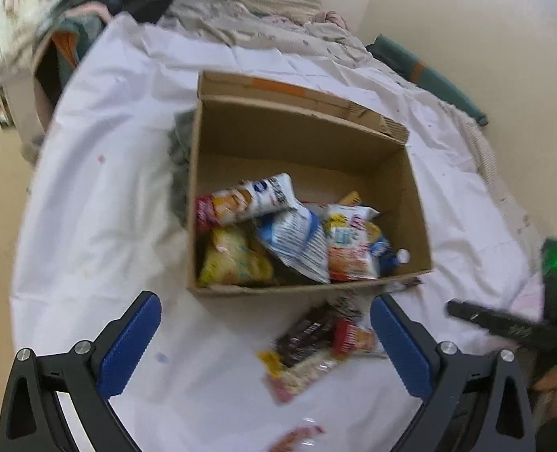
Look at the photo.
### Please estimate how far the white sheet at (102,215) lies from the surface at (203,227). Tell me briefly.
Close to 15.6 centimetres.

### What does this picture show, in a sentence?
A gripper is poised over small packaged items, some in an open cardboard box and others lying loose in front of it.

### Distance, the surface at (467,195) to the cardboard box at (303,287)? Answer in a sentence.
I'd say 62.3 centimetres.

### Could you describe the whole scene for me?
An open cardboard box holding several colourful packets sits on a rumpled white cloth, with more small wrapped items scattered in front of it. Two dark gripper fingers reach in from the bottom corners. At the right edge there is a blurry dark object that looks like part of another gripper or device.

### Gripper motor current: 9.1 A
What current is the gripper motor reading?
The gripper motor current reads 9.1 A.

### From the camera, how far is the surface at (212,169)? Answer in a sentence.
I'd say 30.5 centimetres.

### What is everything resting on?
A wrinkled white cloth

